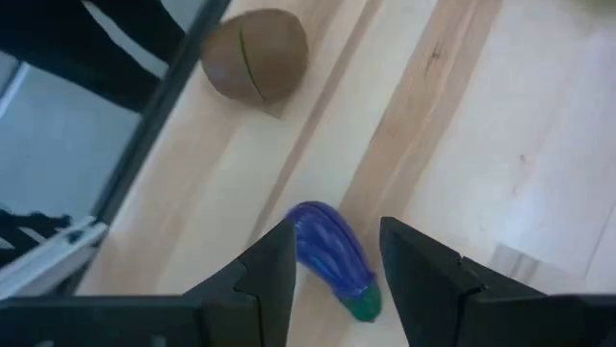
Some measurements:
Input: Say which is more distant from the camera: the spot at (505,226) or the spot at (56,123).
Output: the spot at (56,123)
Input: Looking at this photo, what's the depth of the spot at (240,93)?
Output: 19.3 centimetres
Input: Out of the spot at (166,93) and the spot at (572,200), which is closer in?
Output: the spot at (572,200)
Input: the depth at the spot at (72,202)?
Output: 23.2 centimetres
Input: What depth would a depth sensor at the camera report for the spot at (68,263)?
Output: 21.3 centimetres
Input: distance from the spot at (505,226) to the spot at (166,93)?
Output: 24.2 centimetres
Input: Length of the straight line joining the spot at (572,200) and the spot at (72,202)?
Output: 32.9 centimetres
